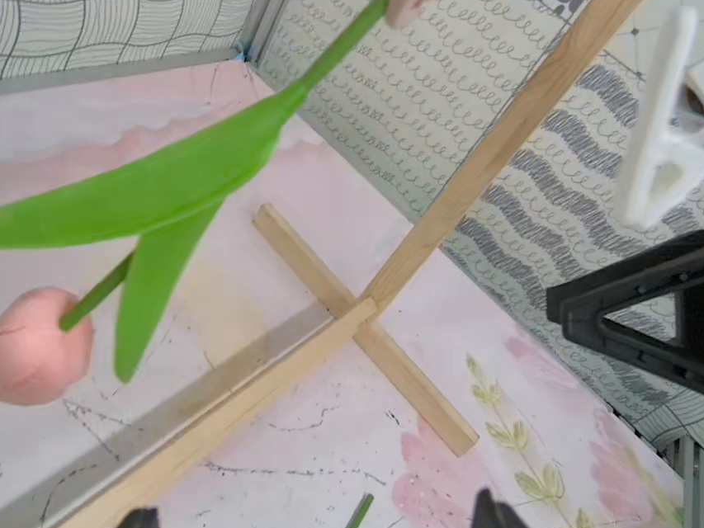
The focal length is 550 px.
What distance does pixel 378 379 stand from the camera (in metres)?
0.497

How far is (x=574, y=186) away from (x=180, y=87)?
467mm

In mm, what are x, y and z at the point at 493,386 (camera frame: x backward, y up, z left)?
(-573, -112, -138)

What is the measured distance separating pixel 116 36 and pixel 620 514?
0.681 m

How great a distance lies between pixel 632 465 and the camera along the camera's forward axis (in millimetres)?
610

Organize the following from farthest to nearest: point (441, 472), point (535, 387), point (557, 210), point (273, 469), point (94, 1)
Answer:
point (557, 210) > point (535, 387) > point (94, 1) > point (441, 472) > point (273, 469)

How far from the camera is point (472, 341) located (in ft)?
1.977

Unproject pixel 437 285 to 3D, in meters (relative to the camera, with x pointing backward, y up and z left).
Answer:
(-0.634, -0.020, -0.093)

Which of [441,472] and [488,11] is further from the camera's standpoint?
[488,11]

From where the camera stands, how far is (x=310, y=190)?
621mm

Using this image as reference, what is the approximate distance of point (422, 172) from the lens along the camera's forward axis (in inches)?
29.51

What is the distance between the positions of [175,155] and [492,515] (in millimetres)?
122

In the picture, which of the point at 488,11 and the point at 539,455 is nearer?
the point at 539,455

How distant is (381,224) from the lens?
653 millimetres

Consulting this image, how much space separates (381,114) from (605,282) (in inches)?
20.93

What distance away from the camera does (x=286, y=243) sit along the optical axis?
20.57 inches

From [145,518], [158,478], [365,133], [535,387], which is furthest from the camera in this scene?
[365,133]

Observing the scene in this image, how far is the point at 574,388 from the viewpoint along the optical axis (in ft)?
2.105

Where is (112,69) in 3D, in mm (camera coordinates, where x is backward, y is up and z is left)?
(-597, 205, 270)

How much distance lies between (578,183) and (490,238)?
126 mm

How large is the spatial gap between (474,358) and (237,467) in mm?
292

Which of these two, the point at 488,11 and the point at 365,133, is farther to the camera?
the point at 365,133

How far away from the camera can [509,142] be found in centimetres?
38.5
